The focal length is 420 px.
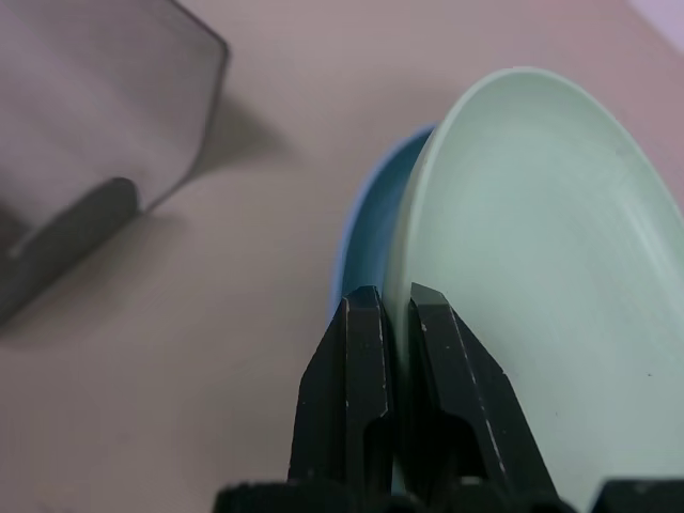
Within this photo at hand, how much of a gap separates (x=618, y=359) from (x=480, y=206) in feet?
0.303

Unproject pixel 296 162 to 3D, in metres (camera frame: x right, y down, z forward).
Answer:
(-0.017, -0.041, 0.182)

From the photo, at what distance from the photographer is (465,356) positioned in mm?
72

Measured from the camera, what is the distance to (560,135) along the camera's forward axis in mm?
174

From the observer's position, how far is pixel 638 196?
0.639ft

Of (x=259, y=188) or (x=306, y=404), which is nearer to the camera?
(x=306, y=404)

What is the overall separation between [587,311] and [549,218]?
0.041 m

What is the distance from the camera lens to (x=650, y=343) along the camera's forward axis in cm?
18.5

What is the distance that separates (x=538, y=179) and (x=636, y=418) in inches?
4.09

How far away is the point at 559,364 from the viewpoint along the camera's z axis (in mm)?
150

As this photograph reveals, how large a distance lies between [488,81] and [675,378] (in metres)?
0.152

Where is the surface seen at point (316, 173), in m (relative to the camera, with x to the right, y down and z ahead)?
(-0.008, -0.036, 0.184)

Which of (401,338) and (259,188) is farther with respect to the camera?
(259,188)

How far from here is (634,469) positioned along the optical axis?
15.4 centimetres

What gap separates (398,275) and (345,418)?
1.39 inches

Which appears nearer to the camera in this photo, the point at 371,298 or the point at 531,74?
the point at 371,298

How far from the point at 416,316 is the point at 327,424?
28 mm

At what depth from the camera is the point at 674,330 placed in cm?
18.8

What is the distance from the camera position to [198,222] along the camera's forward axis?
0.152 m

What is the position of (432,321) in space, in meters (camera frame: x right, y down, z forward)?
(0.018, 0.012, 0.077)

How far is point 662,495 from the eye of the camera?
0.162 ft
